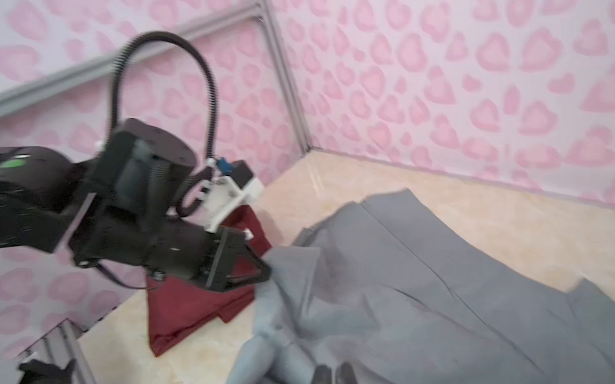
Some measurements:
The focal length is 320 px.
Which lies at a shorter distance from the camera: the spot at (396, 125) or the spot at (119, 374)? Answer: Looks like the spot at (119, 374).
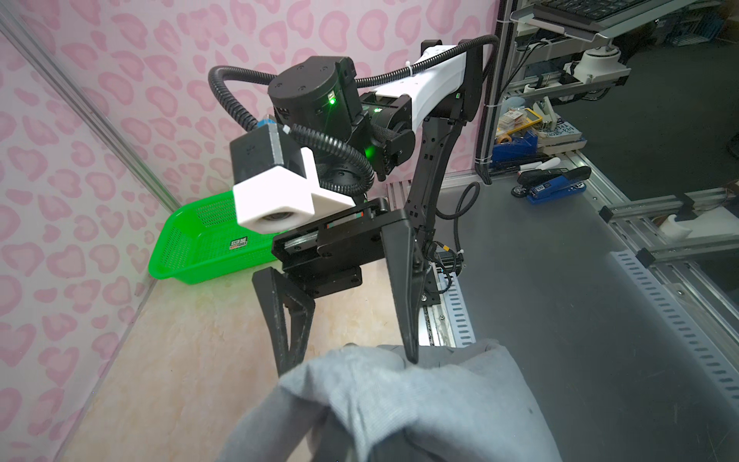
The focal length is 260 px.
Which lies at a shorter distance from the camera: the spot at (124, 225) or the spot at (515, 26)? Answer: Looks like the spot at (515, 26).
